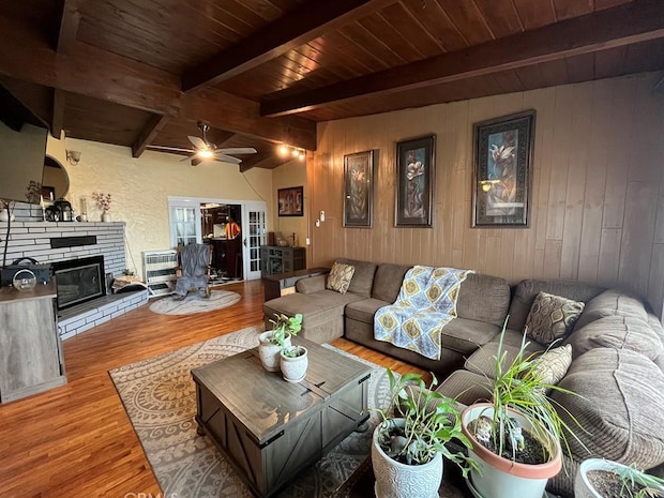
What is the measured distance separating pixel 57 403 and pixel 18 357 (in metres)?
0.50

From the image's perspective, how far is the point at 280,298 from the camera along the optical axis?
11.9ft

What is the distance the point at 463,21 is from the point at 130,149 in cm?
550

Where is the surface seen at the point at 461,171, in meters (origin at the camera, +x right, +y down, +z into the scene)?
(1.43, -0.86, 3.23)

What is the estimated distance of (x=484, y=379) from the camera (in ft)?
5.81

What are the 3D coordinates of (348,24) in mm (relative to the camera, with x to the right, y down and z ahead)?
(107, -1463, 1898)

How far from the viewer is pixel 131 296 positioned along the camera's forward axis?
181 inches

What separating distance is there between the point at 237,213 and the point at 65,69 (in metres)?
4.78

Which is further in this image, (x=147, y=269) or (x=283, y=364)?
(x=147, y=269)

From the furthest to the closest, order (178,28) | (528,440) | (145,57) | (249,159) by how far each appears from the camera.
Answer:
(249,159) → (145,57) → (178,28) → (528,440)

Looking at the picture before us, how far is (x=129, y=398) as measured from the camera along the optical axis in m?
2.29

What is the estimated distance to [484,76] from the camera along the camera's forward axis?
8.52ft

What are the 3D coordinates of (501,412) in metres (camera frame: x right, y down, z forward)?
(0.53, 0.51, 0.90)

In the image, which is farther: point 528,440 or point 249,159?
point 249,159

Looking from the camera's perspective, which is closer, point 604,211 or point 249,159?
point 604,211

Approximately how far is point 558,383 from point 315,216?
3.85 m

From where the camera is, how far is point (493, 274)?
3.07 m

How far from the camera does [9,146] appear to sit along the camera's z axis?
8.74ft

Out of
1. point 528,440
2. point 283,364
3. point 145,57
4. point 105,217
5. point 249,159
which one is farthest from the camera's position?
point 249,159

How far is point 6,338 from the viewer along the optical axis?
2262 mm

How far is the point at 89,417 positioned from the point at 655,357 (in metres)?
3.43

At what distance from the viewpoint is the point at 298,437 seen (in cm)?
153

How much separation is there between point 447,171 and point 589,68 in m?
1.36
